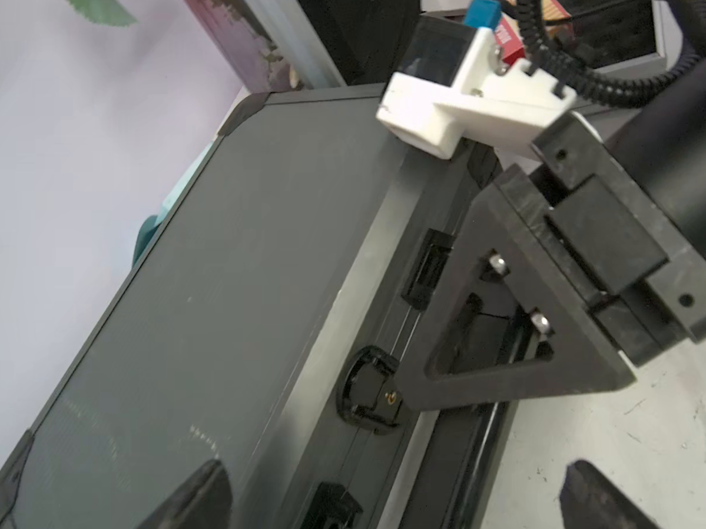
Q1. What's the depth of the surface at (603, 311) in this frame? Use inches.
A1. About 4.3 inches.

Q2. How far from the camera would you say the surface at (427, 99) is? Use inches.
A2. It's about 6.5 inches away.

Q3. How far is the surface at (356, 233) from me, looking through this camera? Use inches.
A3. I'd say 8.0 inches.

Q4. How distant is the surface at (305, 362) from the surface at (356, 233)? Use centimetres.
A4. Around 6.3 centimetres.

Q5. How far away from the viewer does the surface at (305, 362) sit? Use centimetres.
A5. Estimated at 18.4 centimetres.

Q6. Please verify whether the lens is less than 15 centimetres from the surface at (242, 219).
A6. no

